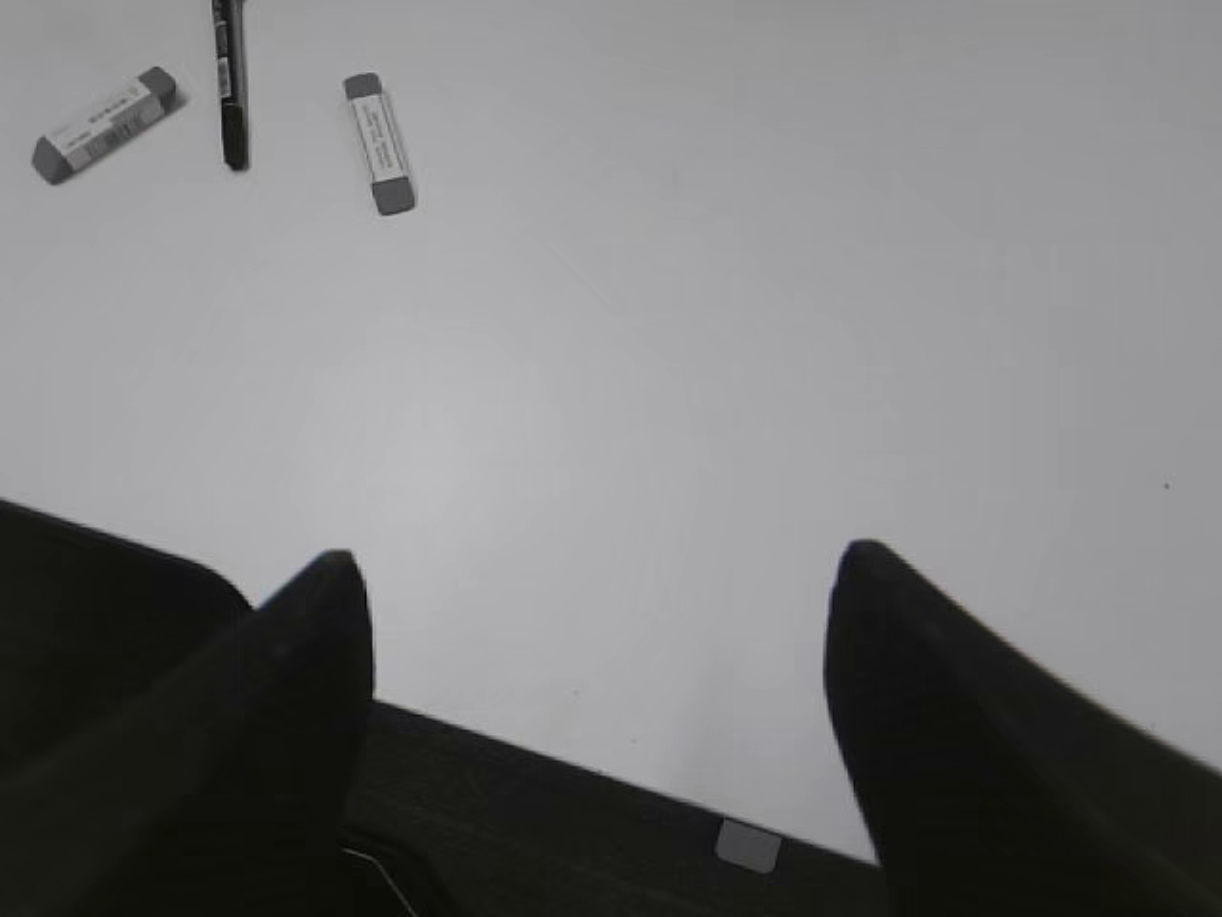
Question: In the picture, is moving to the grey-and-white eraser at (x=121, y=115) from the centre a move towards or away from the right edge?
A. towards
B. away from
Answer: B.

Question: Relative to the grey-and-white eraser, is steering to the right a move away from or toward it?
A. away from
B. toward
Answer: A.

